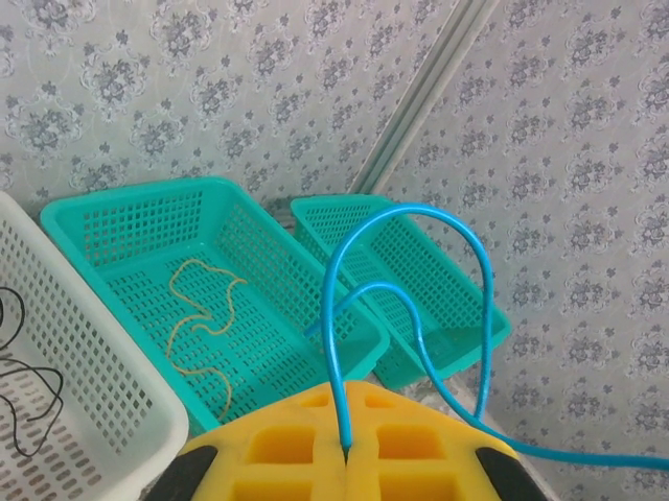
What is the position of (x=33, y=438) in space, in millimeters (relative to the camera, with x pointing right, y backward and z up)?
(-268, -356, -165)

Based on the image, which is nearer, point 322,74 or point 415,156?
point 322,74

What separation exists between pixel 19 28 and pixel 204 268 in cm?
33.9

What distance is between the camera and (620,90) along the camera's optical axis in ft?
1.783

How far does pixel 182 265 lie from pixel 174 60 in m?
0.268

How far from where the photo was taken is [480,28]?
0.656 metres

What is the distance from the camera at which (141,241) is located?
54.2 cm

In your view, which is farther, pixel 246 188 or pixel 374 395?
pixel 246 188

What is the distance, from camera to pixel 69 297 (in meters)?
0.374

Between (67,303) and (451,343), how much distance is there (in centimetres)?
55.7

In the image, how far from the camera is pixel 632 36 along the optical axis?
1.732 ft

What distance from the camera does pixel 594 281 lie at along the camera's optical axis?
0.592m

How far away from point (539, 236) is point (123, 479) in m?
0.611

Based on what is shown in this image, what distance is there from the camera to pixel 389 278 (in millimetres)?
802

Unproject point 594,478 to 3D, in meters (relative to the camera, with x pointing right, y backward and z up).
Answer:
(0.388, -0.618, -0.347)

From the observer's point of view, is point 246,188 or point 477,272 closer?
point 246,188

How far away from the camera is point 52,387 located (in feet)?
1.279
